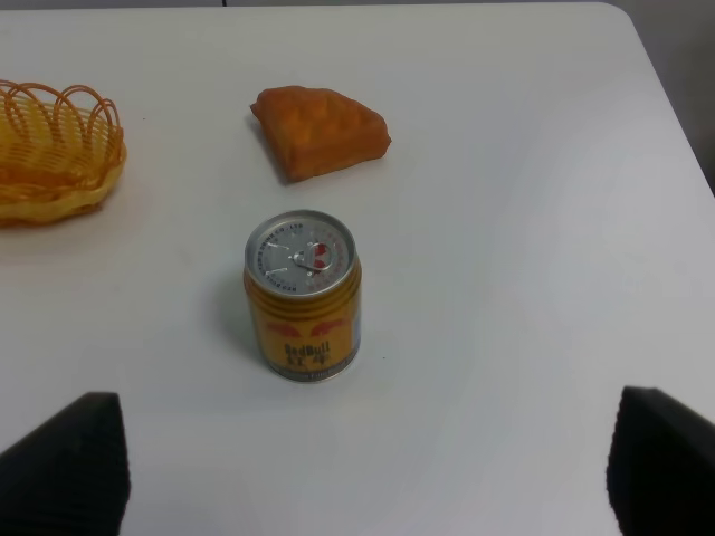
### Quick check: width of the bakery? Tell me briefly.
3.3in

### What's the camera depth reading for the bakery? Tell me briefly.
Close to 19.8in.

